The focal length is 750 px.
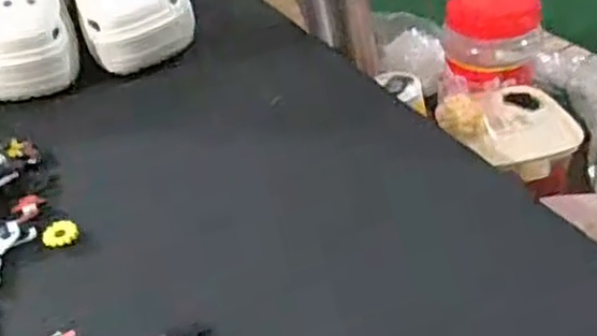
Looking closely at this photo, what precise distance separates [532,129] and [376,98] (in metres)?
0.146

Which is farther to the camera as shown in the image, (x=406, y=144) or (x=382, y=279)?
(x=406, y=144)

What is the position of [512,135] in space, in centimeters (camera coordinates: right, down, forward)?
(19.1, -2.9, 67.5)

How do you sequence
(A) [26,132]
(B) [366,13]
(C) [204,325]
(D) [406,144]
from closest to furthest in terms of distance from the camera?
(C) [204,325] → (D) [406,144] → (A) [26,132] → (B) [366,13]

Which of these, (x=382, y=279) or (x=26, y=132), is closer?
(x=382, y=279)

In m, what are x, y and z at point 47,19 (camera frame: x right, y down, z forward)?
(-0.236, -0.139, 0.699)

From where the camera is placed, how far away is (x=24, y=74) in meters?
0.683

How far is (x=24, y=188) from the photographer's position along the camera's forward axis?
585 millimetres

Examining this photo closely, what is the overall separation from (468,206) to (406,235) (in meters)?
0.052

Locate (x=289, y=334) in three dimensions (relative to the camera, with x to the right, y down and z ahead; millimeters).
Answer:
(-6, 105, 470)

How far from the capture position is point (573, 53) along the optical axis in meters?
0.907

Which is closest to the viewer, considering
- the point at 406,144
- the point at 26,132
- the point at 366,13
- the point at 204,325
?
the point at 204,325

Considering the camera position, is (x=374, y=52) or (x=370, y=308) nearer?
(x=370, y=308)

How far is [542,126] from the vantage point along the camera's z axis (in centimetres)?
68.6

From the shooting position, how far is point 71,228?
0.543 m

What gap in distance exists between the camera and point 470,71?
0.765 m

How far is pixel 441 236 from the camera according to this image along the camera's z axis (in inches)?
20.29

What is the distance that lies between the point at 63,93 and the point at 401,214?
0.365 meters

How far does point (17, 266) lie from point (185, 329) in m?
0.147

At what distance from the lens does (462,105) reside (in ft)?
2.293

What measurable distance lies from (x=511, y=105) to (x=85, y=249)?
0.423 metres

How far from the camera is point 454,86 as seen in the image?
788mm

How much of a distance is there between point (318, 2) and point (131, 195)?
304mm
